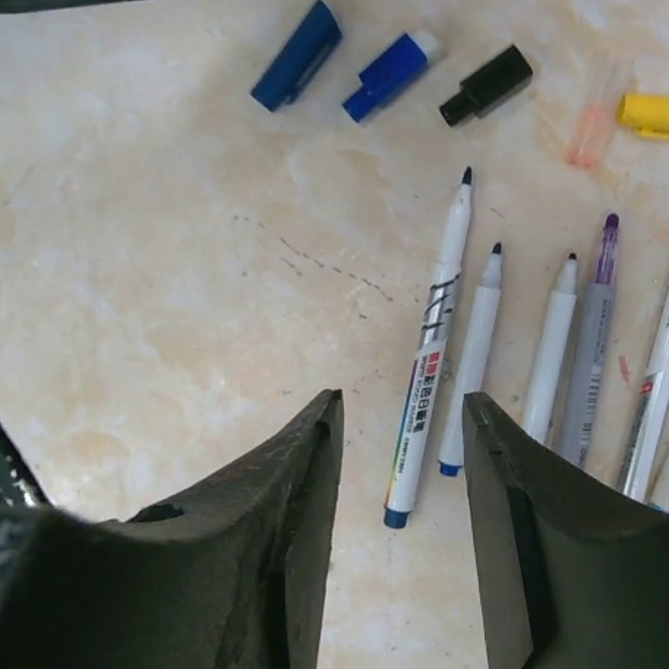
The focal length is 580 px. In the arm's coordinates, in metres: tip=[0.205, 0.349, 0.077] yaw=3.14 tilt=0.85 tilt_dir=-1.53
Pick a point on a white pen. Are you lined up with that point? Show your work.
White pen: at (444, 287)
Spot straight below the gripper: (416, 372)
Offset right in the image ≈ 0.010 m
Offset up in the image ≈ 0.031 m
Image right, in the arm's axes = (cos(yaw), sin(yaw)) = (cos(3.14), sin(3.14)) = (-1.000, 0.002)
Image up, in the arm's axes = (-sin(yaw), cos(yaw)) = (-0.002, -1.000)
Move = offset right × image right + offset up × image up = 0.010 × (-1.000, 0.002) + 0.031 × (-0.002, -1.000) = (-0.010, -0.031) m
New position = tip + move = (0.205, 0.349) + (-0.010, -0.031) = (0.195, 0.318) m
Distance to move = √((-0.010)² + (-0.031)²) = 0.033 m
Lined up (within 0.02 m)? 0.033 ≥ 0.02, so no
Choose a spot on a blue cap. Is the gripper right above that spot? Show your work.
Blue cap: at (318, 35)
Spot straight below the gripper: (416, 372)
Offset right in the image ≈ -0.035 m
Offset up in the image ≈ 0.121 m
Image right, in the arm's axes = (cos(yaw), sin(yaw)) = (cos(3.14), sin(3.14)) = (-1.000, 0.002)
Image up, in the arm's axes = (-sin(yaw), cos(yaw)) = (-0.002, -1.000)
Move = offset right × image right + offset up × image up = -0.035 × (-1.000, 0.002) + 0.121 × (-0.002, -1.000) = (0.035, -0.121) m
New position = tip + move = (0.205, 0.349) + (0.035, -0.121) = (0.240, 0.228) m
Distance to move = √(0.035² + (-0.121)²) = 0.126 m
Lined up (within 0.02 m)? 0.126 ≥ 0.02, so no
